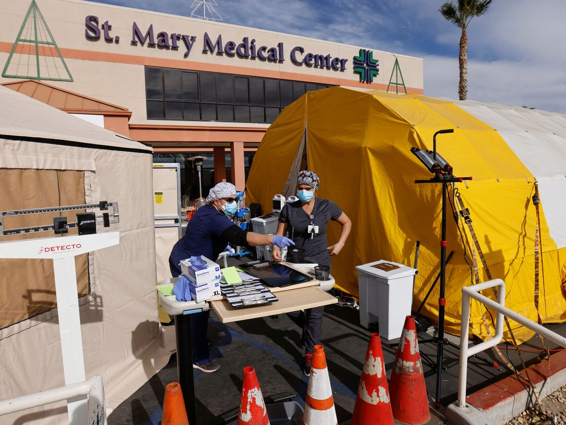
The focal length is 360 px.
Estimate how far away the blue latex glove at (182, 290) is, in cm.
268.4
